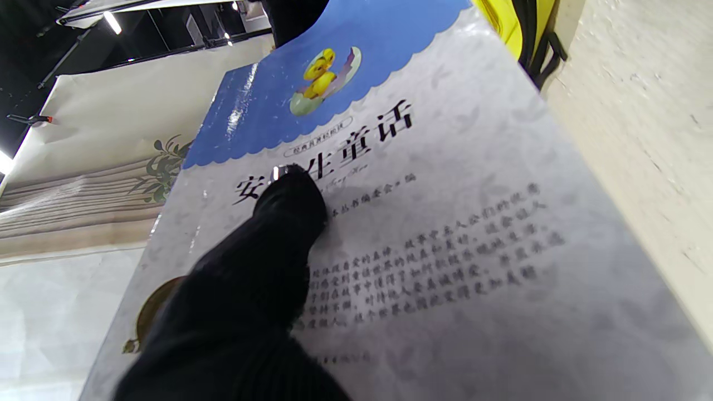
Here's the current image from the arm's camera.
Q: The surface at (101,259) closer than the surface at (600,78)?
[A] Yes [B] No
A: B
Q: The surface at (575,28) closer than the surface at (509,27)?
[A] Yes [B] No
A: A
Q: The surface at (103,197) closer than the surface at (653,203)?
[A] Yes [B] No
A: B
Q: How far off is the surface at (650,118) from whoever took this picture?
[A] 11.0 centimetres [B] 23.3 centimetres [C] 49.4 centimetres
A: B
Q: Find the distance between the surface at (101,259) and the surface at (103,197).
[A] 11.0 centimetres [B] 20.8 centimetres
A: B
